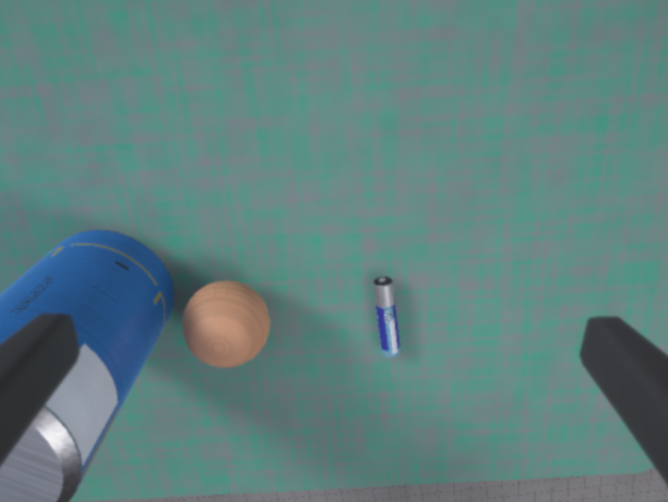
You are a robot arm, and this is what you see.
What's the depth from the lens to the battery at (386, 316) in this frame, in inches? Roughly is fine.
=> I'd estimate 11 in.
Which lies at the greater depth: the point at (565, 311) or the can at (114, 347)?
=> The farther one is the point at (565, 311).
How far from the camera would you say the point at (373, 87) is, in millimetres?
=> Maybe 241 mm.
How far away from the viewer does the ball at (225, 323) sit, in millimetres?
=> 247 mm or so.
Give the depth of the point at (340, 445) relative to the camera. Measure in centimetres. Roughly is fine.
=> The depth is 33 cm.
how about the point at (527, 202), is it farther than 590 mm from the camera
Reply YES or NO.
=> NO
